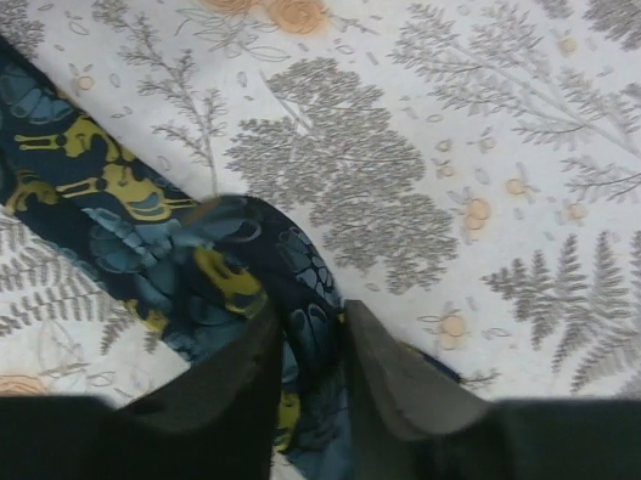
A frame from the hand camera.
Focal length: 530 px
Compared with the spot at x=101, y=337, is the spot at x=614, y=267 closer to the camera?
no
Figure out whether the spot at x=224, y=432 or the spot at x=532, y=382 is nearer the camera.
the spot at x=224, y=432
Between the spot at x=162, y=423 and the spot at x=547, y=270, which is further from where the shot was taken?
the spot at x=547, y=270
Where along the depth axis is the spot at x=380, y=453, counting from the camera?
7.9 cm
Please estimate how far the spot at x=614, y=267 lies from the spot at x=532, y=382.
7.4 cm
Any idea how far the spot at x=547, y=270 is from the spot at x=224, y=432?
22.4 cm
